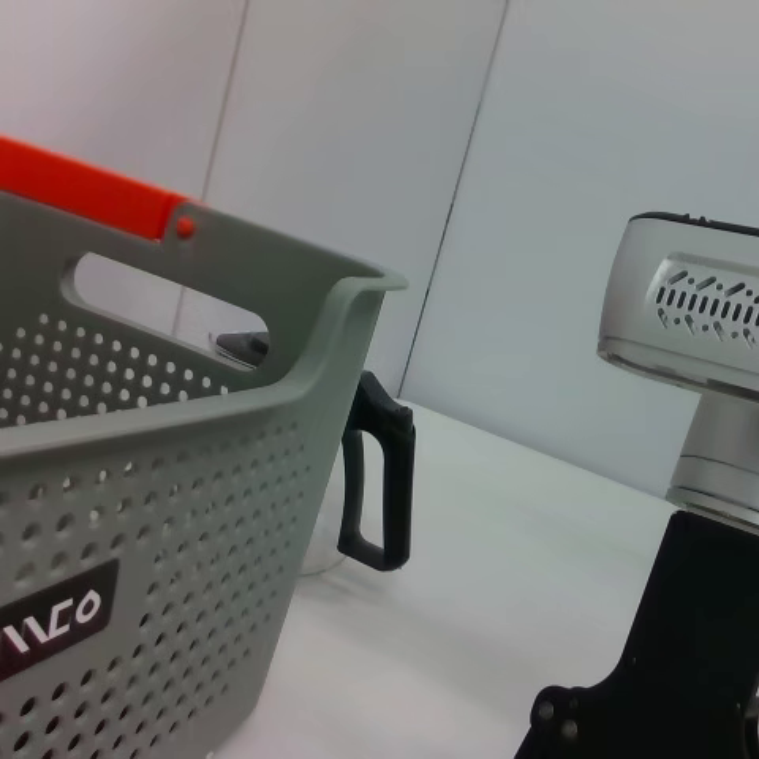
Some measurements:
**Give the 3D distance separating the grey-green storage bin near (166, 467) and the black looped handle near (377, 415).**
Estimated: 245 mm.

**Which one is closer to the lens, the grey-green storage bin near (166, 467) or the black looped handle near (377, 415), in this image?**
That would be the grey-green storage bin.

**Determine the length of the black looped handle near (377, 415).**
That's around 99 mm.

